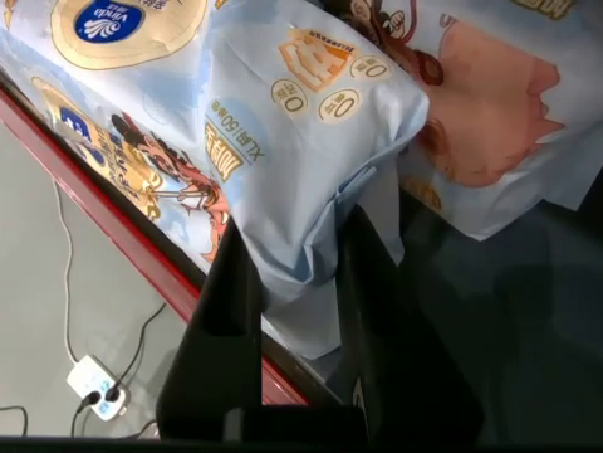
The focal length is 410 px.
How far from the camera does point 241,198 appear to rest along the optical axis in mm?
87

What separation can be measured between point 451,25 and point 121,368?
1.232 m

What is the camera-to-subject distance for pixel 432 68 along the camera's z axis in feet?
0.418

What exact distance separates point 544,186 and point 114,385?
1210 millimetres

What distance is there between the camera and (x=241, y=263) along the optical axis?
0.088m

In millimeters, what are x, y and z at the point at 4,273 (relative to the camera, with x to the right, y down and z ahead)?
(-970, 155, 1247)

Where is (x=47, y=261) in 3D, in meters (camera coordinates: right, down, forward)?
(-0.813, 0.111, 1.236)

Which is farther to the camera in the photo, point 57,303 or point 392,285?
point 57,303

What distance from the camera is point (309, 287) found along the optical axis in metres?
0.092

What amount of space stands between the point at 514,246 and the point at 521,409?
6.8 centimetres

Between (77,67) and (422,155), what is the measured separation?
123mm

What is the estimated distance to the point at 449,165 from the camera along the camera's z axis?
5.95 inches

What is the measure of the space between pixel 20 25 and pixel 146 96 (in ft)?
0.248

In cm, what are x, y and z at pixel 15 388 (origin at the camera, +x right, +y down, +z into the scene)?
(-86.4, 49.0, 115.7)

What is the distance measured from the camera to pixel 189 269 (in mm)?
214

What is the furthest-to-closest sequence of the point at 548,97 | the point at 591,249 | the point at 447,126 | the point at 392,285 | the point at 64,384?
the point at 64,384
the point at 591,249
the point at 447,126
the point at 548,97
the point at 392,285

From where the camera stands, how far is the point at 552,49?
4.11 inches

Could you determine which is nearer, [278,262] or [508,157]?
[278,262]

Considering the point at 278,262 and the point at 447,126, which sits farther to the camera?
the point at 447,126

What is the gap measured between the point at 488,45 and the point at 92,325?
1.293 meters

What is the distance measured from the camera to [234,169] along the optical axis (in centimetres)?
9.0

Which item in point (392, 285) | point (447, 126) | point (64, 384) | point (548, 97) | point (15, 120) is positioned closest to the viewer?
point (392, 285)

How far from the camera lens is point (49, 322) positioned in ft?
3.899
